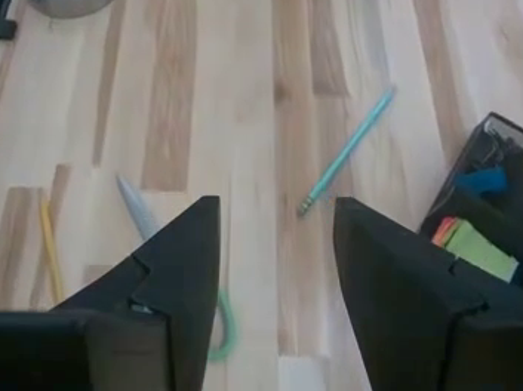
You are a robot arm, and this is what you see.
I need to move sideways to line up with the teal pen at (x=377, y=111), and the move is 14.5 centimetres to the right.
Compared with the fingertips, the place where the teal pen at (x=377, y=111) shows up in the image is higher.
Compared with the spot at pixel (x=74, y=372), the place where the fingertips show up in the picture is higher.
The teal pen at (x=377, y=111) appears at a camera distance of 52.0 centimetres.
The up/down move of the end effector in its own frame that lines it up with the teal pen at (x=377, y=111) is 10.7 centimetres down.
